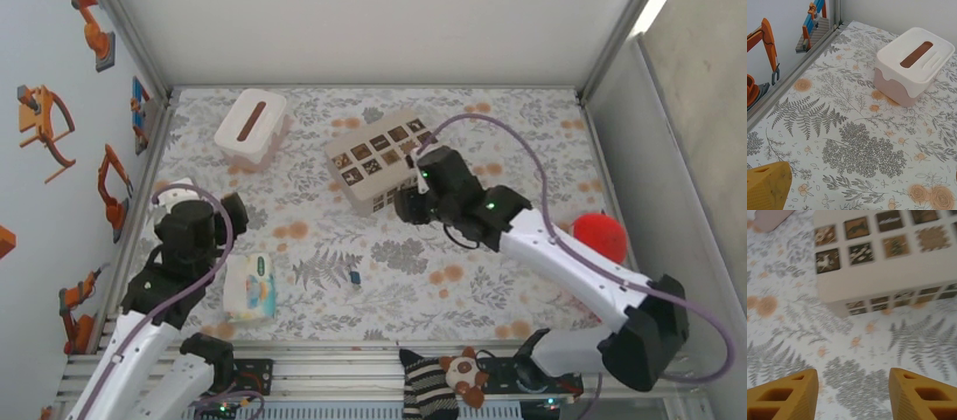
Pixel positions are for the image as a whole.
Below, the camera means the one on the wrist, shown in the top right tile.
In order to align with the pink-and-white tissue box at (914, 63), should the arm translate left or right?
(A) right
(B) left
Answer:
A
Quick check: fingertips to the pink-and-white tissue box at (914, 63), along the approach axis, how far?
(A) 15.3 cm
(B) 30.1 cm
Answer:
B
